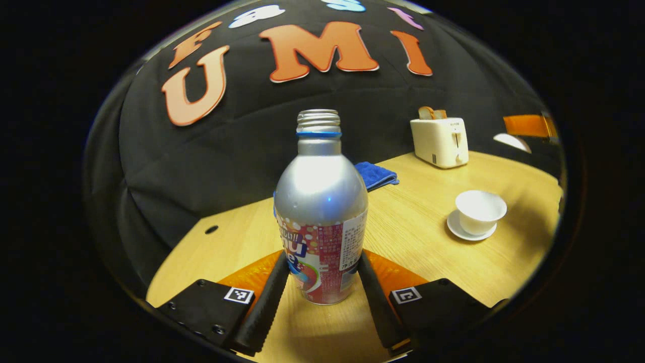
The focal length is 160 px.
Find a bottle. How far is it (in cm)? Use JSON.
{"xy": [321, 190], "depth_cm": 7.9}
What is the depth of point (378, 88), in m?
0.37
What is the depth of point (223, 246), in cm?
27.3
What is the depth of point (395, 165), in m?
0.43
